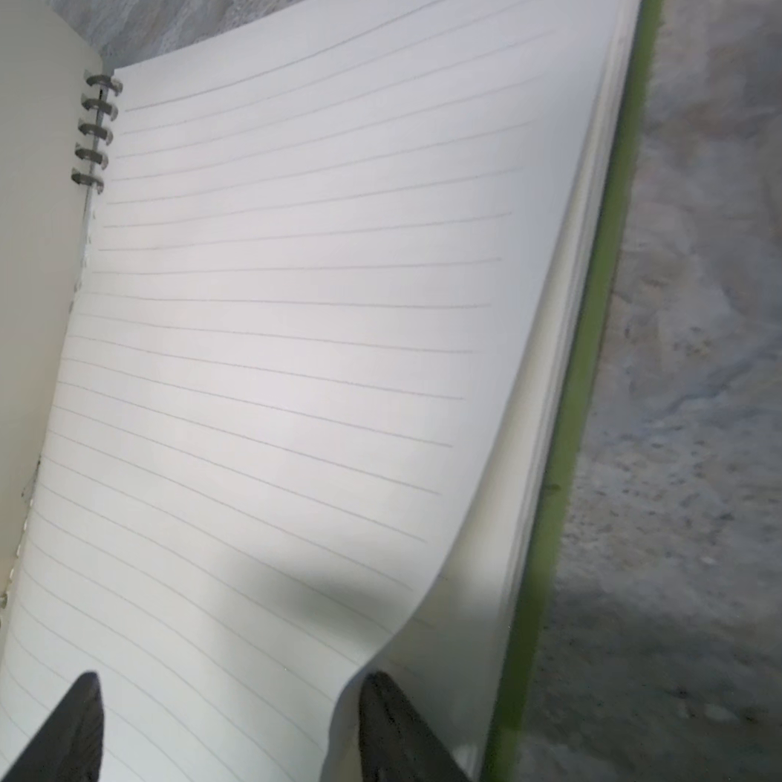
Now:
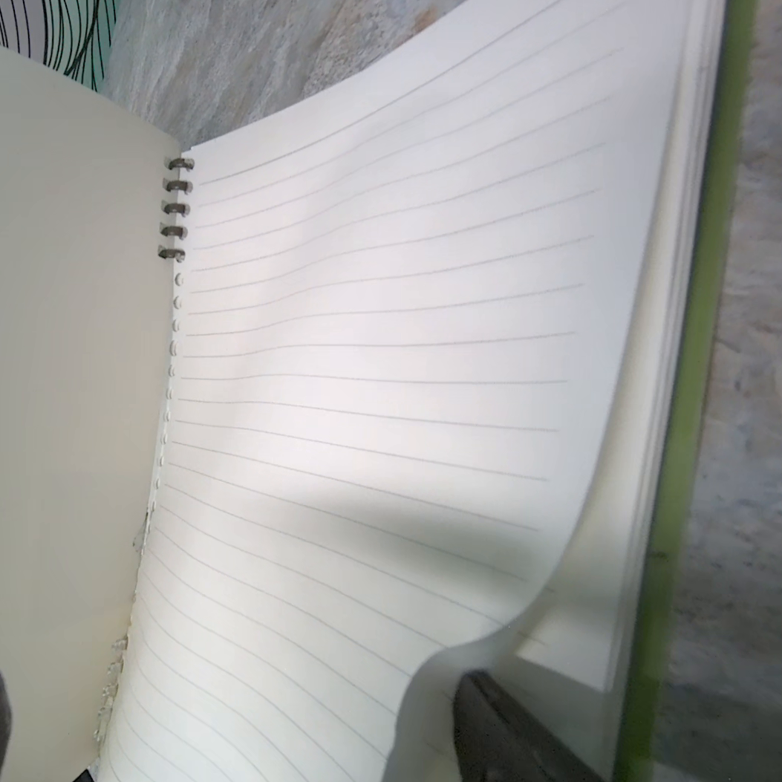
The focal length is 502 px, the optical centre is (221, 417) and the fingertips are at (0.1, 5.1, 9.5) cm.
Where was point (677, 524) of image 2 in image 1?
[569, 459]
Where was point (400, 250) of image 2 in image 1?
[328, 207]
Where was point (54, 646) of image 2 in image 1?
out of view
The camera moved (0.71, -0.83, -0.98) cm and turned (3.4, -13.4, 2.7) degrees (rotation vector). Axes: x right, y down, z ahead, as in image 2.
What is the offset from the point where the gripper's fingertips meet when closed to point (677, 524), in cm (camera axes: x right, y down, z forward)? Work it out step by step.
Match in image 1: (569, 459)
Lens distortion: small
With the camera's turn undone = (569, 459) rotated by (-3.4, 13.4, -2.7) degrees = (788, 479)
Parallax in x = 788 - 677 = 111 px
Pixels from centre = 788 - 221 = 567 px
Depth = (focal length * move right - pixels from centre * move ahead) / parallax = (502 * 0.71 - 567 * (-0.98)) / 111 = (356.42 - (-555.66)) / 111 = 912.08 / 111 = 8.2 cm
Right of the camera: about 7.5 cm
Down from the camera: about 1.6 cm
Offset = (right, down, depth) - fingertips = (7.5, 1.6, 8.2) - (0.1, 5.1, 9.5) = (7.4, -3.5, -1.3) cm
Between the fingers? no
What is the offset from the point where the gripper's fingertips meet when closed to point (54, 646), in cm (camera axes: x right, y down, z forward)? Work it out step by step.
Match in image 1: out of view, so can't triangulate
Depth by eye: about 20.0 cm
Right of the camera: about -6.7 cm
Down from the camera: about 8.5 cm
Offset = (right, down, depth) - fingertips = (-6.7, 8.5, 20.0) - (0.1, 5.1, 9.5) = (-6.8, 3.4, 10.5) cm
Between the fingers? no
